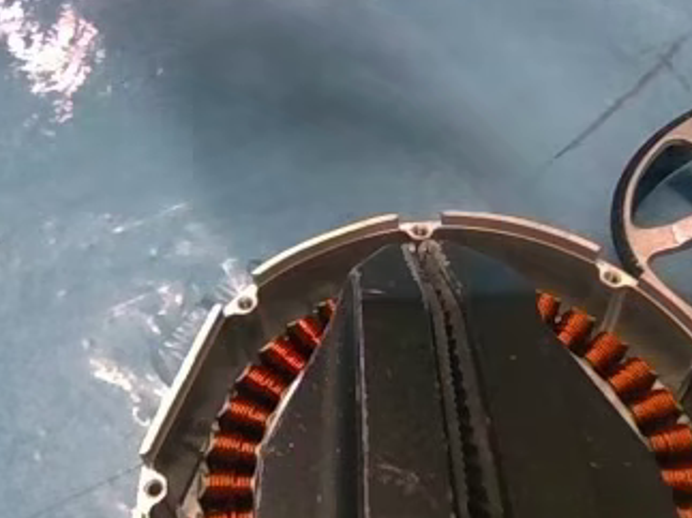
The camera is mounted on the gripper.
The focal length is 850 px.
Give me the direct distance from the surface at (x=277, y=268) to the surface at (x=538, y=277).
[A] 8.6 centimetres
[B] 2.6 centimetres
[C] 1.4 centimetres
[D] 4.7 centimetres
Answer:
D
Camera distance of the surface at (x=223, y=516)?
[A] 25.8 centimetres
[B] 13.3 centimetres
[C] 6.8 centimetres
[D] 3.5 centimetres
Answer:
B
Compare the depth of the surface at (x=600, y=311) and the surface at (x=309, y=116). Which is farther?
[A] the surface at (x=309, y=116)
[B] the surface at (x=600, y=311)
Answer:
A
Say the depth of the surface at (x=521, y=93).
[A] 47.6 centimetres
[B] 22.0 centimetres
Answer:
B
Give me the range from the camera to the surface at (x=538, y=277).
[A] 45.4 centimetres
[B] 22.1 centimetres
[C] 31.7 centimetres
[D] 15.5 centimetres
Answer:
D
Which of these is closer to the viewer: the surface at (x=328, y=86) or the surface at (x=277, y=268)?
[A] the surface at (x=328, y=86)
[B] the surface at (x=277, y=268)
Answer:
B
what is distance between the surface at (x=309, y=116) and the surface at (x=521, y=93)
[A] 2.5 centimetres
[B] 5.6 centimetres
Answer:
B
